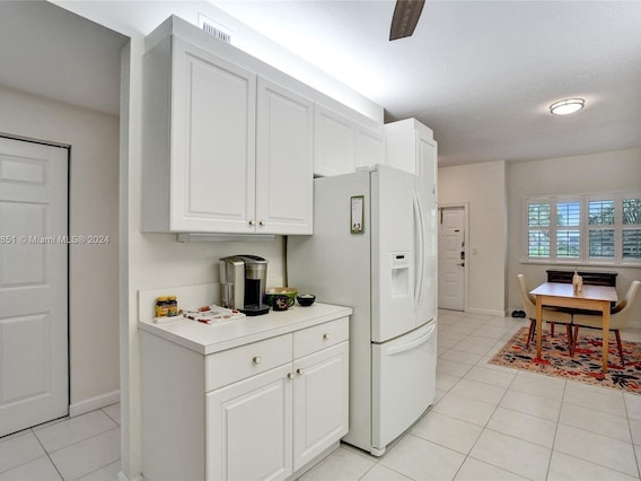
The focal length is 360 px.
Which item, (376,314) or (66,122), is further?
(66,122)

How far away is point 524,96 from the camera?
347 cm

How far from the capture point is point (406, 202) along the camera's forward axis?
94.3 inches

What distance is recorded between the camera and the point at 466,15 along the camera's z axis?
7.44ft

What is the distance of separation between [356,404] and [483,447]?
88 centimetres

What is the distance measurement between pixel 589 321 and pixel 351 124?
339cm

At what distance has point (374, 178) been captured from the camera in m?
2.20

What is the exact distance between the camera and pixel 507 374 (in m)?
3.56

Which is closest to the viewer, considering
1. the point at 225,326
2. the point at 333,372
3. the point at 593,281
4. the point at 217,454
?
the point at 217,454

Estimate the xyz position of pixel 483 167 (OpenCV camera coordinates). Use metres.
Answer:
(2.87, -1.28, 6.28)

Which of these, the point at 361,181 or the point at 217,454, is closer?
the point at 217,454

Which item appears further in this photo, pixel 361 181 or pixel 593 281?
pixel 593 281

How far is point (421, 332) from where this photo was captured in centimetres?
256

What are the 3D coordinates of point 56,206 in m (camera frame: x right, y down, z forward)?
(-1.95, -0.25, 2.70)

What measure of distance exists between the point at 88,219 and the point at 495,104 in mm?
3908

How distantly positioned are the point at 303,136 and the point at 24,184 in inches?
78.2

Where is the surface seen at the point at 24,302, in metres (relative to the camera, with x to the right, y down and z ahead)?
(-2.08, 0.43, 2.57)

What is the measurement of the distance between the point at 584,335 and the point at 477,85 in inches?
155

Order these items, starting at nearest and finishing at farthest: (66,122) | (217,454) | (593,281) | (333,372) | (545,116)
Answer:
(217,454) → (333,372) → (66,122) → (545,116) → (593,281)

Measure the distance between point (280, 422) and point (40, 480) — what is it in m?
1.46

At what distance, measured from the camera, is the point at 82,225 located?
281cm

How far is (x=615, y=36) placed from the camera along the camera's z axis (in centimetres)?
247

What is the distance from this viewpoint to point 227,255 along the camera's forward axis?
2358 millimetres
